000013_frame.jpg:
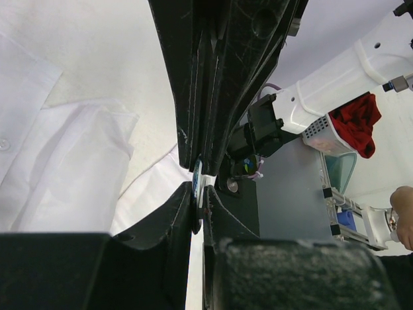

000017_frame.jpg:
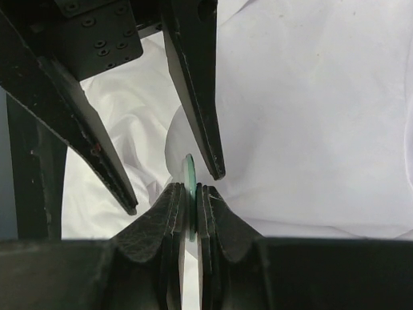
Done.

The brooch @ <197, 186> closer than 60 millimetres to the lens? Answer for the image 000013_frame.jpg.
No
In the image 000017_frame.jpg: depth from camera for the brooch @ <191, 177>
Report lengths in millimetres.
141 millimetres
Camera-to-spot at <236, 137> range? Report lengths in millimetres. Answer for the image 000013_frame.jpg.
485 millimetres
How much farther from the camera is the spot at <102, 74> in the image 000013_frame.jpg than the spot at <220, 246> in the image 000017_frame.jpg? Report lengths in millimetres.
301 millimetres
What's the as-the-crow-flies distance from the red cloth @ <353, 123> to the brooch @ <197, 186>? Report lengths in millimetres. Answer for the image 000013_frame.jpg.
840 millimetres
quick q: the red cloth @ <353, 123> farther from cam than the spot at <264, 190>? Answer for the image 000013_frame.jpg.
Yes
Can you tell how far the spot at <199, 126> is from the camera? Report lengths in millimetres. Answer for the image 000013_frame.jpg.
127 millimetres
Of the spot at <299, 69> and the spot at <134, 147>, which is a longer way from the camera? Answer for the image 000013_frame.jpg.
The spot at <299, 69>
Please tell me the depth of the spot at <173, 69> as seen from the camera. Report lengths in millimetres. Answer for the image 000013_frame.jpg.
110 millimetres
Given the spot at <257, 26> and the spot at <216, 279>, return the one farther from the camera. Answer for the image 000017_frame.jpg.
The spot at <257, 26>
